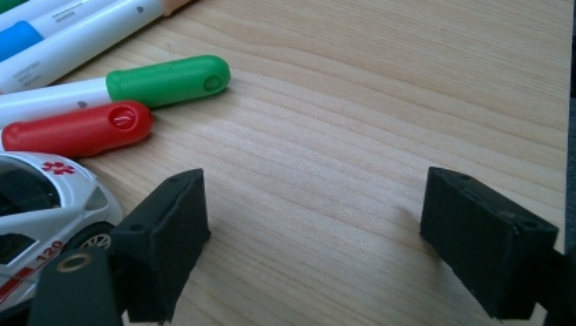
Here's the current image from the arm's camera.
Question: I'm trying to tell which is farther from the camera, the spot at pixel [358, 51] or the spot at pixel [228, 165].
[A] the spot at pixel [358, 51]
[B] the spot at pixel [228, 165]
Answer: [A]

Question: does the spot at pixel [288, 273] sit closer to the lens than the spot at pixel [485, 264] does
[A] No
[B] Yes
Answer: [A]

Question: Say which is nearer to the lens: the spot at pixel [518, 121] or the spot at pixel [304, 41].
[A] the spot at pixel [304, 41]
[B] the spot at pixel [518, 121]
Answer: [B]

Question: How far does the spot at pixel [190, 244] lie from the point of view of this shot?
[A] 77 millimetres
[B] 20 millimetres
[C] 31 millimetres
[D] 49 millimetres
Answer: [A]

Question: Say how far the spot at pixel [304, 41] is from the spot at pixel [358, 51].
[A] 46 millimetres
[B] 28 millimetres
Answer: [B]

